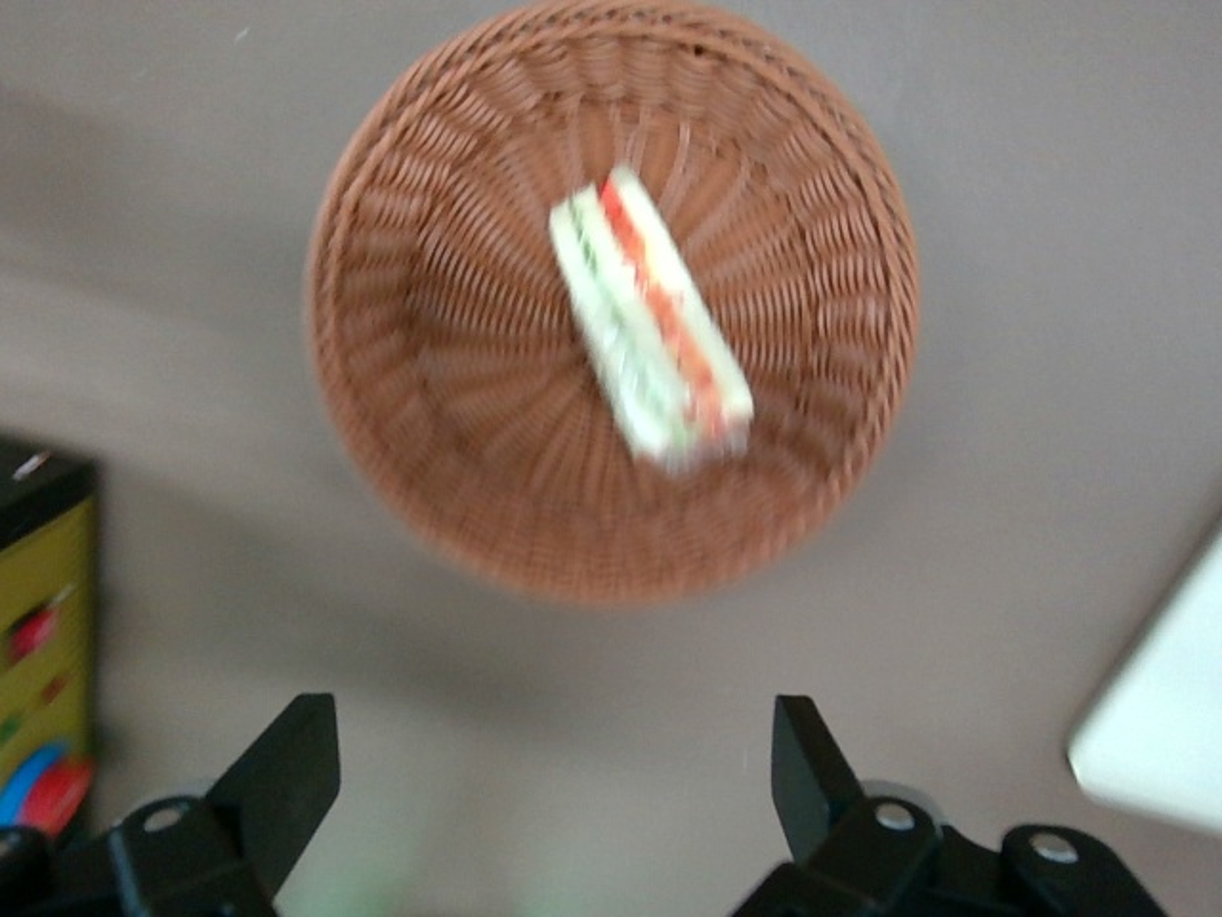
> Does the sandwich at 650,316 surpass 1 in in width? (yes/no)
yes
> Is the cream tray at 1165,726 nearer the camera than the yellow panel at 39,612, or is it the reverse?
Looking at the cream tray at 1165,726 and the yellow panel at 39,612, the camera sits closer to the yellow panel.
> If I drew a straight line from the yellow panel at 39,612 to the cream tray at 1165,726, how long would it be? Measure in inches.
The actual distance between the yellow panel at 39,612 and the cream tray at 1165,726 is close to 28.1 in.
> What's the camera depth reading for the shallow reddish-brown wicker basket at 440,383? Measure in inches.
By my estimate, the shallow reddish-brown wicker basket at 440,383 is 16.0 in from the camera.
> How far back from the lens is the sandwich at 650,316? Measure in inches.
The sandwich at 650,316 lies at roughly 12.4 in from the camera.
